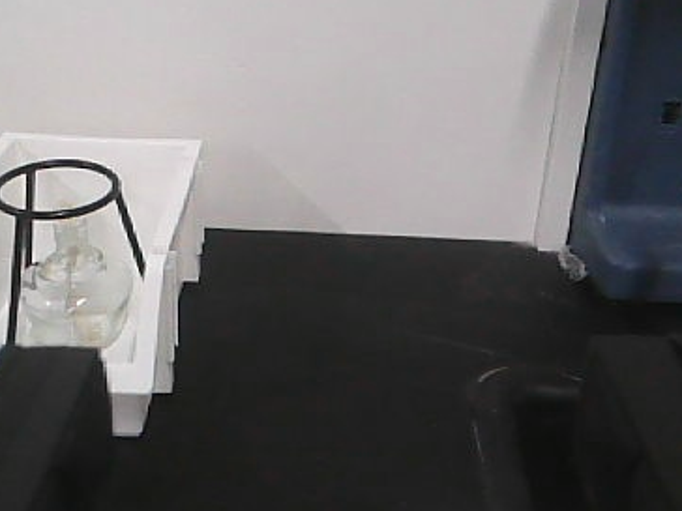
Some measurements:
> Estimate how far from the lens the spot at pixel [628, 276] is.
70.9cm
> The spot at pixel [368, 298] is how far from the camera?
73.8cm
> Based on this photo, what's the distance between the spot at pixel [628, 276] and the spot at pixel [474, 334]?
12.6cm
> quick q: the spot at pixel [474, 334] under 28cm from the cam? (yes/no)
No
> Going by depth from the camera, is the spot at pixel [566, 481] the nearer one relative to the spot at pixel [128, 139]? (yes/no)
Yes
> How far is the spot at pixel [296, 291] from me, looking through this camera?
74.1cm
